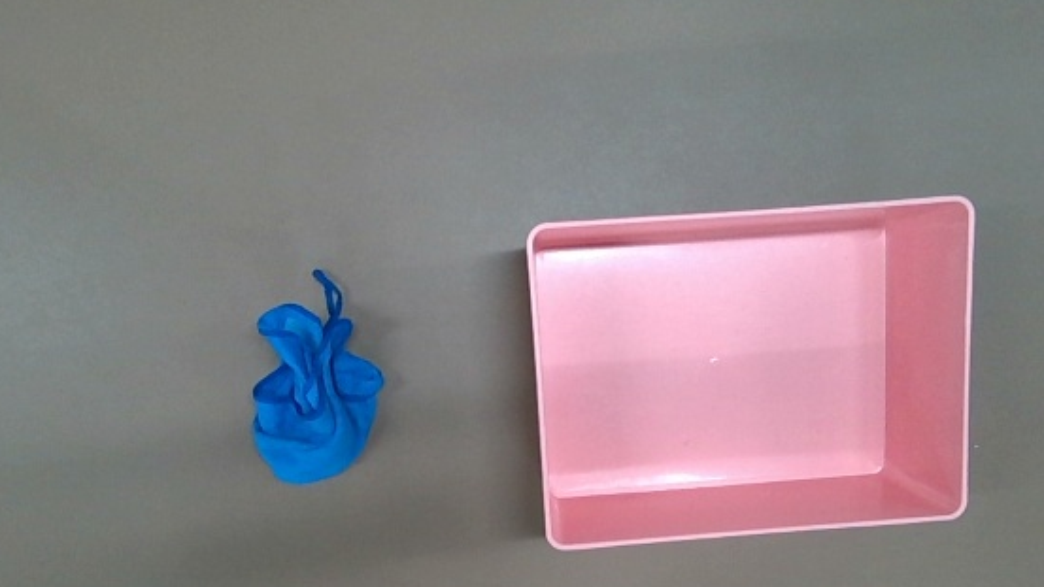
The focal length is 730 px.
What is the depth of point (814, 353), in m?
0.63
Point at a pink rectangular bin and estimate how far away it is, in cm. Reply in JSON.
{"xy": [754, 368], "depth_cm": 63.2}
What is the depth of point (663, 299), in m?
0.62
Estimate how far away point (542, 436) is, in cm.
54.4
